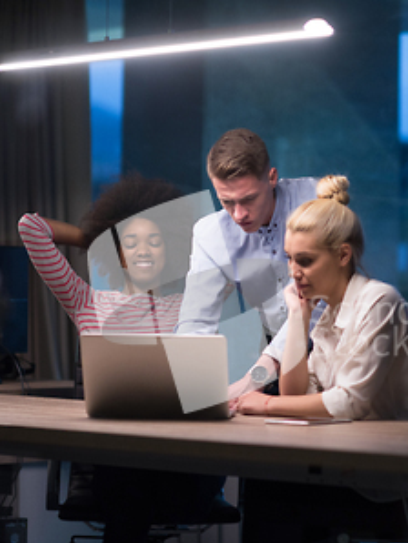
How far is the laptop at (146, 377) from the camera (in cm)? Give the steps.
Opposite edges: (82, 377), (228, 377)
Real span ≈ 30.7 cm
Span in the image = 228 - 82 = 146 px
Focal length ≈ 2050 px
Distance = focal length × real span / span in the image = 2050 × 30.7 / 146 = 431.1 cm
